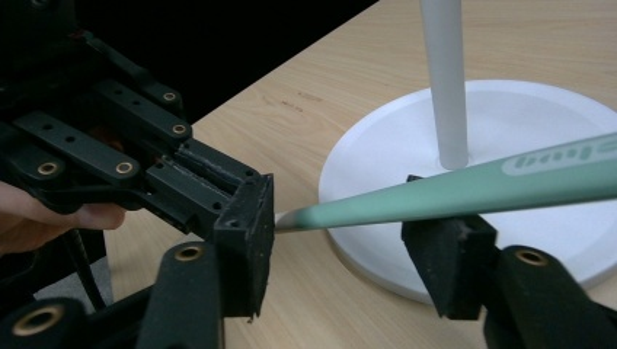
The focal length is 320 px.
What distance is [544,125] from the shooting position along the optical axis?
22.3 centimetres

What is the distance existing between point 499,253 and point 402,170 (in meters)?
0.177

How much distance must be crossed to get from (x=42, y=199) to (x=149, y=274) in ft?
0.620

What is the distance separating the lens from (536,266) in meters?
0.063

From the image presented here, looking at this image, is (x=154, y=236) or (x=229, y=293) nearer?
(x=229, y=293)

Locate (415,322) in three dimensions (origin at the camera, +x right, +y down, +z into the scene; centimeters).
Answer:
(5.9, 8.1, 17.3)

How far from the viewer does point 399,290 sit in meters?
0.182

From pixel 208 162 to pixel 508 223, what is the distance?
0.169 m

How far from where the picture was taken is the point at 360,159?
0.268 meters

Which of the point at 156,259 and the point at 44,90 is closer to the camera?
the point at 44,90

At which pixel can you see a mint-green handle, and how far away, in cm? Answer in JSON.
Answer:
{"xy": [473, 186], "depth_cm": 5.5}

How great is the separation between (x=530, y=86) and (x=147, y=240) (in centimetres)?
36.8

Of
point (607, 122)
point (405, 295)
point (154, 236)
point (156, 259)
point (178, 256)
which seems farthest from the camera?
point (154, 236)

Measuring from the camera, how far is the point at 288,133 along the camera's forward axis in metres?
0.355

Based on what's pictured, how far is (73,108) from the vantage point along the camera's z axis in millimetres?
137

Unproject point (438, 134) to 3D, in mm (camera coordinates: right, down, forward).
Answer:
(87, -27, 211)

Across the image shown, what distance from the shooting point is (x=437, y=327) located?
0.548 feet

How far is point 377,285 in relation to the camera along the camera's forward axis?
195 millimetres
